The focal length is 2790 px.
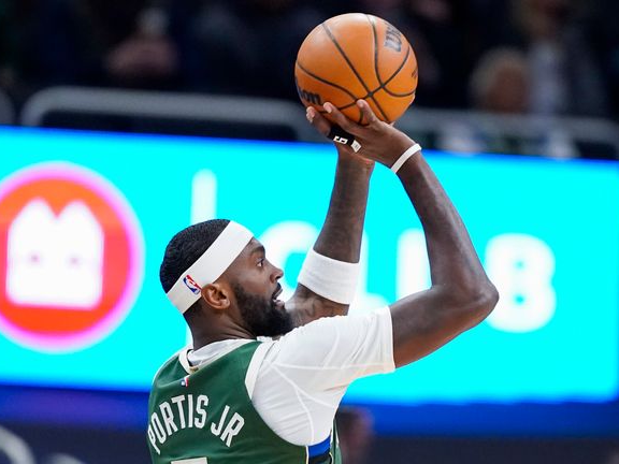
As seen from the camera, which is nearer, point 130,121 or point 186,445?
point 186,445

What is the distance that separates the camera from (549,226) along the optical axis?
1793 centimetres

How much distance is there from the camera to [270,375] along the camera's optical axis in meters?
7.80

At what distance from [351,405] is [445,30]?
184 inches

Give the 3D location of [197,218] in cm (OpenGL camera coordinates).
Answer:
(-69, 8, -1723)

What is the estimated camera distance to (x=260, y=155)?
17350mm

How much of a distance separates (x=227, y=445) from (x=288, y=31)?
37.3ft

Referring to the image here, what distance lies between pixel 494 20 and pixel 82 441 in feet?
21.2

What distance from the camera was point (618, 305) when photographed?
1819 centimetres

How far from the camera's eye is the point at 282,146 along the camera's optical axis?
17.3 metres

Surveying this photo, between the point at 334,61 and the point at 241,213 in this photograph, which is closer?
the point at 334,61

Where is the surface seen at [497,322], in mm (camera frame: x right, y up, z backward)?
(1199, -581, -17828)

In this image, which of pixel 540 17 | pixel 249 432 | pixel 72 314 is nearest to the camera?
pixel 249 432

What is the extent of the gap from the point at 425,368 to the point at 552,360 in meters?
0.96

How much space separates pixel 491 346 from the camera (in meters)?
17.9

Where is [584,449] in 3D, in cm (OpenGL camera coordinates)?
(164, -130, -1667)

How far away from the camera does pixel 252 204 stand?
1733 centimetres

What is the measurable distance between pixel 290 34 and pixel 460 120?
5.04 feet

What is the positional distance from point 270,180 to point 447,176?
113cm

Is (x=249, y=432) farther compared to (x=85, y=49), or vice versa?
(x=85, y=49)

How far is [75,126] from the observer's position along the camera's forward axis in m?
17.4

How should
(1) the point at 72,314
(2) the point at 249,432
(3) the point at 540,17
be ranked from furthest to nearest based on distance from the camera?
(3) the point at 540,17, (1) the point at 72,314, (2) the point at 249,432

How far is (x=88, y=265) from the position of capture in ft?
55.9
